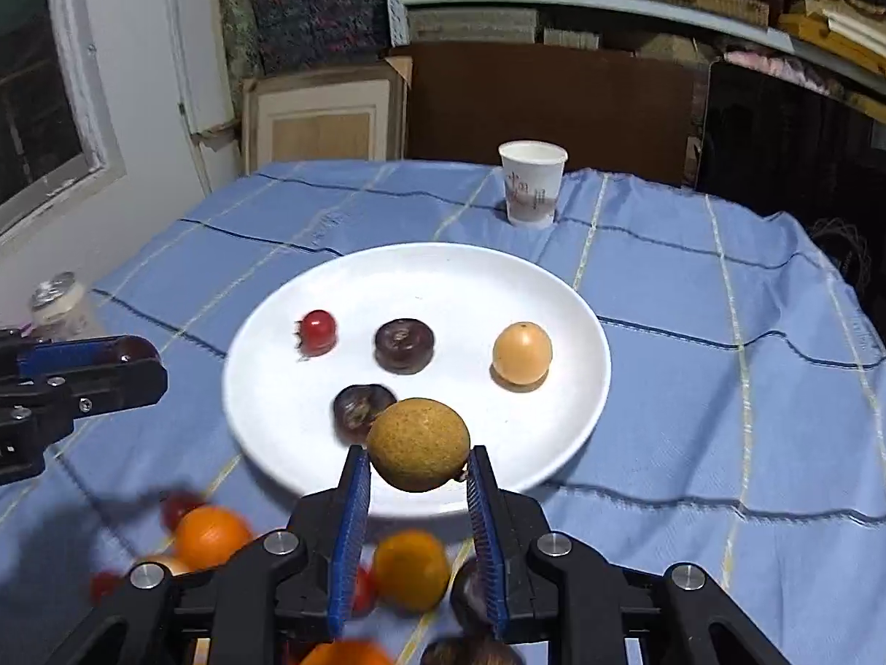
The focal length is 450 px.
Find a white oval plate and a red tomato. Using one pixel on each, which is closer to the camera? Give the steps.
White oval plate: pixel (467, 291), depth ≈ 37.0 cm
Red tomato: pixel (316, 327), depth ≈ 31.9 cm
Comparison: 31.9 < 37.0
Closer to the camera: red tomato
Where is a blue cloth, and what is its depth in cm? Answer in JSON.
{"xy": [750, 449], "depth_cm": 22.6}
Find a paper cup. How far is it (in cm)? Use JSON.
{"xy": [531, 166], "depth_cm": 41.7}
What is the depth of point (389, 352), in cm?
30.4
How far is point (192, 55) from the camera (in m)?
1.158
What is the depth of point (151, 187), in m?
1.237
